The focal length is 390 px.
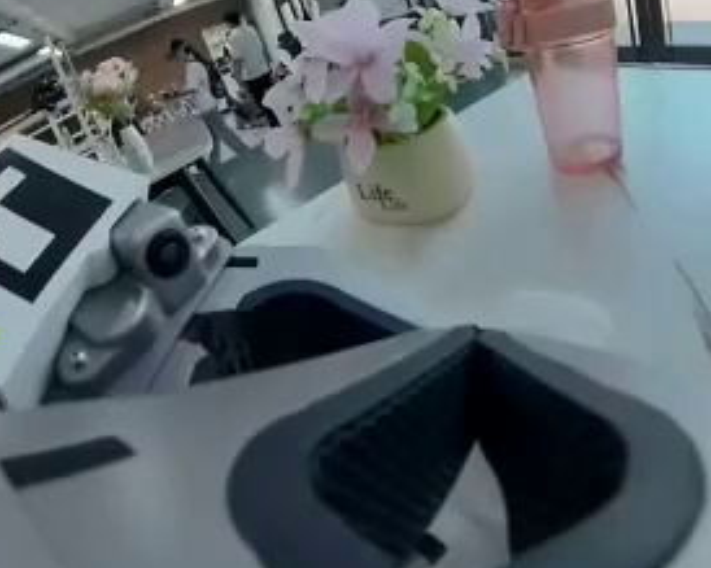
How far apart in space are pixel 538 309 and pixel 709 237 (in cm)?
12.8

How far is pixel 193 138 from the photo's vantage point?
3.823 feet

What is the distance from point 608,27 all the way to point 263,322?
0.955ft

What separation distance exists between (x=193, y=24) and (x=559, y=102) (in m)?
6.629

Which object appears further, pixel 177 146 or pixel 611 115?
pixel 177 146

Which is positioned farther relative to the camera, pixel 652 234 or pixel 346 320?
pixel 652 234

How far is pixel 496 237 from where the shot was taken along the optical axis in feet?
0.973

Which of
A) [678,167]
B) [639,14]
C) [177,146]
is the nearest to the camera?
[678,167]

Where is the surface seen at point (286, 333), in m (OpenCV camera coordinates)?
(-0.029, 0.021, 0.180)

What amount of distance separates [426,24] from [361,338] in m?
0.245

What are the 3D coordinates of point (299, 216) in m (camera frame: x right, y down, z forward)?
(-0.064, -0.073, 0.453)

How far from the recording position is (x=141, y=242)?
14.1 cm

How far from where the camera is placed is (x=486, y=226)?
311 mm

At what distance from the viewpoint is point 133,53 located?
504.6cm

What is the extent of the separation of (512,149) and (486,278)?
0.194 m

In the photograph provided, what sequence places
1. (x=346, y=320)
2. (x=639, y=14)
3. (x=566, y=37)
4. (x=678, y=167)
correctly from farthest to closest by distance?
(x=639, y=14) → (x=678, y=167) → (x=566, y=37) → (x=346, y=320)

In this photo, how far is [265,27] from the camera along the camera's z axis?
512.4 cm

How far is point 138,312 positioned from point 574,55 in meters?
0.299

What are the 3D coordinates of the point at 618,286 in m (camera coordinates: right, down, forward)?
(0.158, 0.011, 0.211)

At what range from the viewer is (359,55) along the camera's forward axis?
0.809 ft

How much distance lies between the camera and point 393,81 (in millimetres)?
244

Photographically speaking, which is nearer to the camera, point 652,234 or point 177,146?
point 652,234

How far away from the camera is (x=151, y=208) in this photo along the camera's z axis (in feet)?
0.493
